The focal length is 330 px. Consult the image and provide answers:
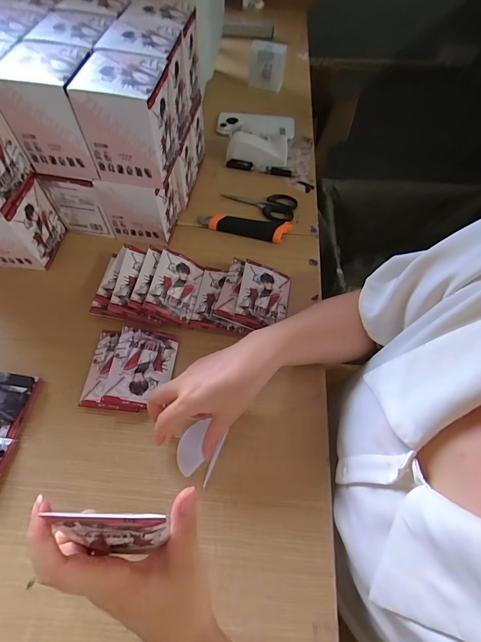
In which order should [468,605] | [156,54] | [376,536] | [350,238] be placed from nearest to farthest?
[468,605], [376,536], [156,54], [350,238]

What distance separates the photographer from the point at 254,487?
36.6 cm

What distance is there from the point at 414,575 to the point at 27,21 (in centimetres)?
69.9

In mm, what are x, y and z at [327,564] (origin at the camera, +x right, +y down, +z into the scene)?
(88, 246, 333)

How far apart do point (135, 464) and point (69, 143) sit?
384mm

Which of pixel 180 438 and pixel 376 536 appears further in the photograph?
pixel 180 438

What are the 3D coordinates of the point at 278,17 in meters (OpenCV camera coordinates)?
(0.132, -1.067, 1.158)

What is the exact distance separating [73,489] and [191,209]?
0.441 metres

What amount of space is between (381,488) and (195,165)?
0.553m

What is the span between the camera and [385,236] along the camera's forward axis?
46.55 inches

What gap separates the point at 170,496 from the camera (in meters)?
0.358

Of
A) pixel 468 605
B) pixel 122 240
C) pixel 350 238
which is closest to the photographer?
pixel 468 605

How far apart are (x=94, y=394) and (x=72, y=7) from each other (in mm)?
500

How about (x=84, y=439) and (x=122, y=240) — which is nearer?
(x=84, y=439)

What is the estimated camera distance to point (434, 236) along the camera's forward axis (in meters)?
1.156

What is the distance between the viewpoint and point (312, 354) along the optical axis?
37.5 cm

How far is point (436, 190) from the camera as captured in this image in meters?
1.102

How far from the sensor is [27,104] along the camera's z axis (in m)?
0.360

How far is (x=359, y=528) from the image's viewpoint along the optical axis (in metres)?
0.297

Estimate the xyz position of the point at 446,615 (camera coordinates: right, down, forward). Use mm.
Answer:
(131, 186, 209)

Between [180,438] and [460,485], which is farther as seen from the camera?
[180,438]

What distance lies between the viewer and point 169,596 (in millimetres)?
216

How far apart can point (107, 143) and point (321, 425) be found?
1.389 feet
